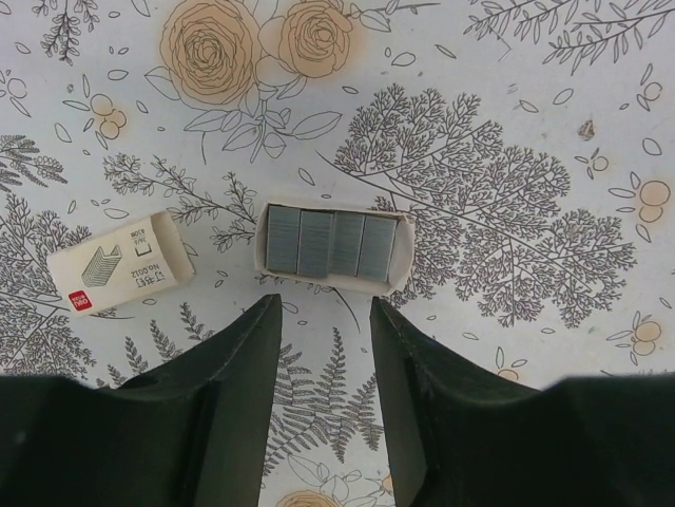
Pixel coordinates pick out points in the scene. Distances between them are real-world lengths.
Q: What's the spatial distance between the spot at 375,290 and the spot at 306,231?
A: Around 0.04 metres, point to point.
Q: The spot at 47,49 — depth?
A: Around 0.16 metres.
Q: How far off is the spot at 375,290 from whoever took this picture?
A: It's about 0.18 metres away.
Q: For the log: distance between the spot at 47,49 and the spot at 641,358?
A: Just about 0.28 metres.
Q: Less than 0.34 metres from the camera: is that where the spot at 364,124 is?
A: Yes
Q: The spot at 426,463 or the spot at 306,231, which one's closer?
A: Looks like the spot at 426,463.
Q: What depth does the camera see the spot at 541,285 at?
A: The depth is 0.17 metres.
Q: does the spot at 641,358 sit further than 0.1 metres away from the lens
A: Yes
